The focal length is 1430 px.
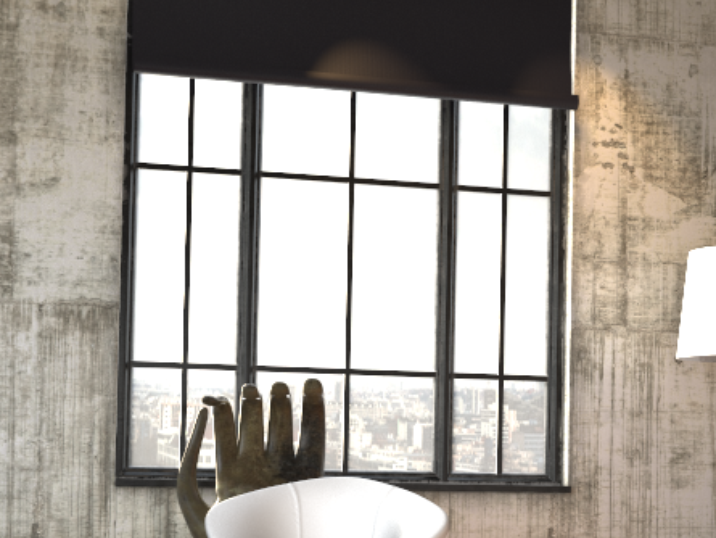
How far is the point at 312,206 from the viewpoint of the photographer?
774cm

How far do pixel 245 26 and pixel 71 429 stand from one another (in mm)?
2293

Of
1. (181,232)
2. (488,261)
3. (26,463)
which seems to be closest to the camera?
(26,463)

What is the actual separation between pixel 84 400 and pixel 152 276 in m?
0.75

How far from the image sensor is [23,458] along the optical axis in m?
7.03

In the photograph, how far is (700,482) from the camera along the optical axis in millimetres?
8121

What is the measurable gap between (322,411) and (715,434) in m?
2.52

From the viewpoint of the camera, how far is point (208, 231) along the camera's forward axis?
7554mm

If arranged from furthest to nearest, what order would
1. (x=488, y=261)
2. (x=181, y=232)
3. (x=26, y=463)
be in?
(x=488, y=261), (x=181, y=232), (x=26, y=463)

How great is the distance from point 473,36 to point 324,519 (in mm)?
3028

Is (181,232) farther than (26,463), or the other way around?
(181,232)

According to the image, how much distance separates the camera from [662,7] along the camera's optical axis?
836 cm

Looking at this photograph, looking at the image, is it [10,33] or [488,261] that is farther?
[488,261]

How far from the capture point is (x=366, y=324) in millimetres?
7752

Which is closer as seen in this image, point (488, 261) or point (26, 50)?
point (26, 50)

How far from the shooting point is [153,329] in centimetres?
741

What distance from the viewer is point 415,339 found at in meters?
7.82

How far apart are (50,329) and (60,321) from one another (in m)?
0.06

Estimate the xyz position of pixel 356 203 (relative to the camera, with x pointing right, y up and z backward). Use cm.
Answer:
(-1, 35, -781)

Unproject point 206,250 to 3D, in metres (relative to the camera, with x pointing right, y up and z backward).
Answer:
(-0.80, 0.10, -7.54)

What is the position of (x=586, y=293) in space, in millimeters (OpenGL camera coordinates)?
(1269, -144, -8032)

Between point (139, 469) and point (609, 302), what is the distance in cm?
278

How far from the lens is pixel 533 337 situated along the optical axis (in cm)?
803
